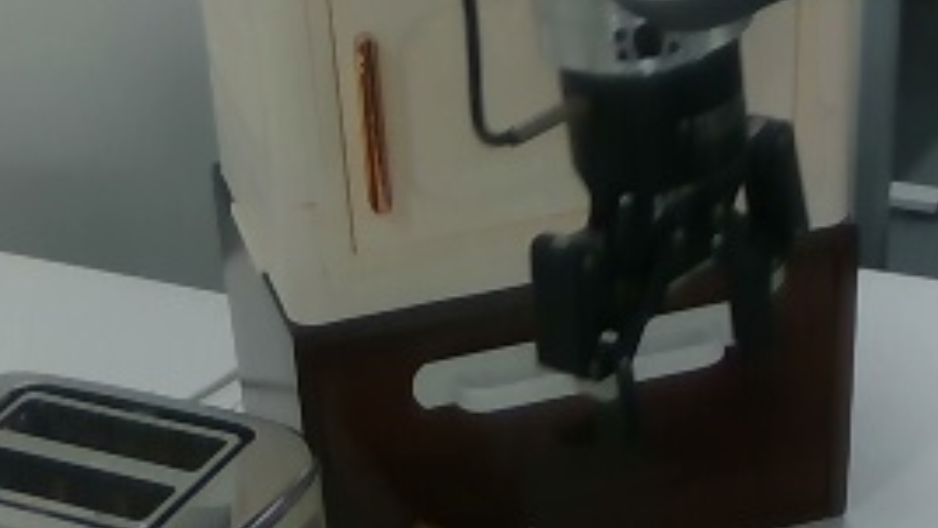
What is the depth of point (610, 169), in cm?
86.9
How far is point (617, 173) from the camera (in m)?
0.87
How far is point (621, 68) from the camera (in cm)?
84.7
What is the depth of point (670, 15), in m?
0.72
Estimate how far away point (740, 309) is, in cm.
97.3
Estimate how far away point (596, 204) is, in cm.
88.5
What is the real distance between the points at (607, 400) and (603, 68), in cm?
14.4
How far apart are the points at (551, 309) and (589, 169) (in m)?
0.06
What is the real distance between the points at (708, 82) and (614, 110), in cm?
3.9
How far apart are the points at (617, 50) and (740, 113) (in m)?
0.07
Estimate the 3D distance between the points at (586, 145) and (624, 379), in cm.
10.2
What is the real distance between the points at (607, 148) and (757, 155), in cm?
9.9
